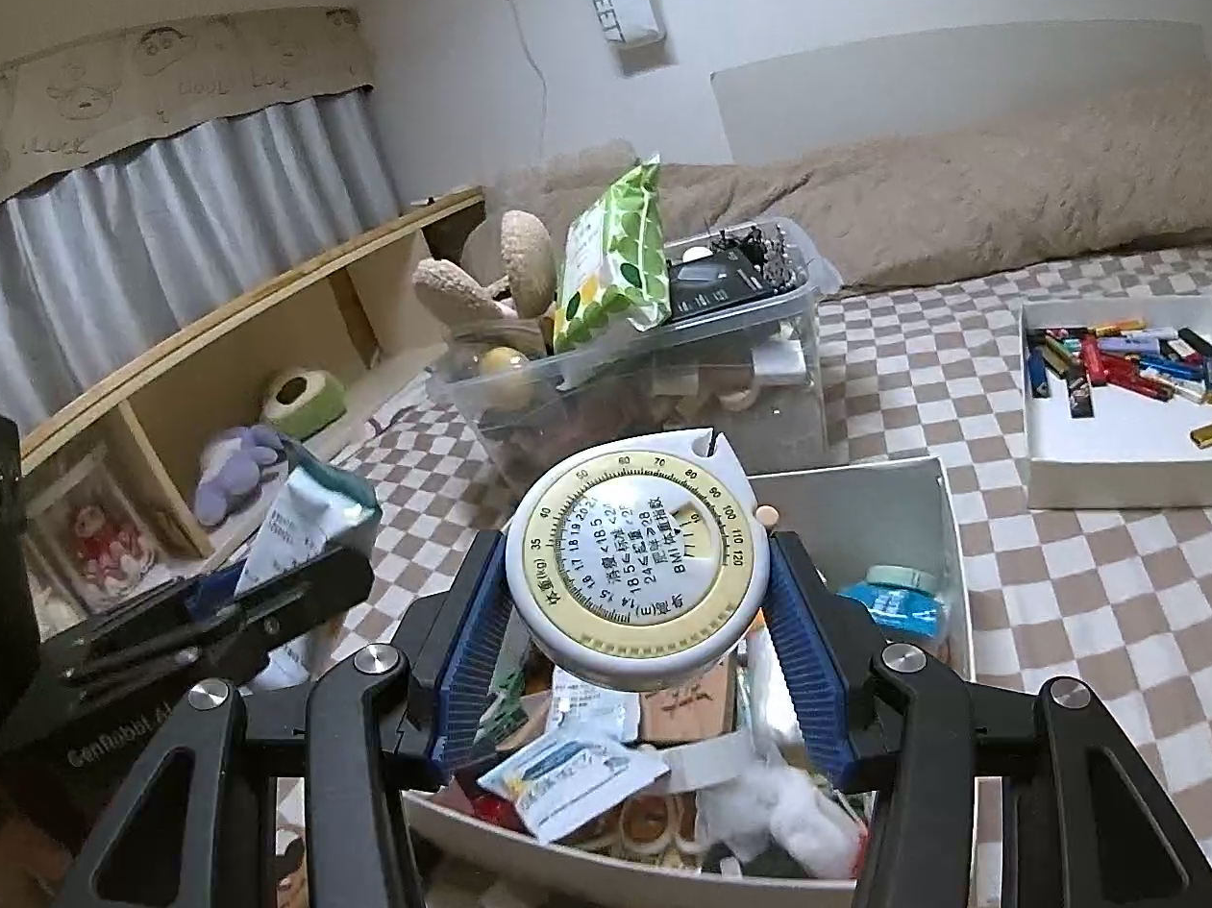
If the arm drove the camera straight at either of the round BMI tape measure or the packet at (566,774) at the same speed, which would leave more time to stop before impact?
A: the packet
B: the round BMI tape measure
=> A
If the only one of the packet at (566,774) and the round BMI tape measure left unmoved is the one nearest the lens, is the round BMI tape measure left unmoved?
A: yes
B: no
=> A
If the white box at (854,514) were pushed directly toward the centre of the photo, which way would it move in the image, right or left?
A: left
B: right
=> A
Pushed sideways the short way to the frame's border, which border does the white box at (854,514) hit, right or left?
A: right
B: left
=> A
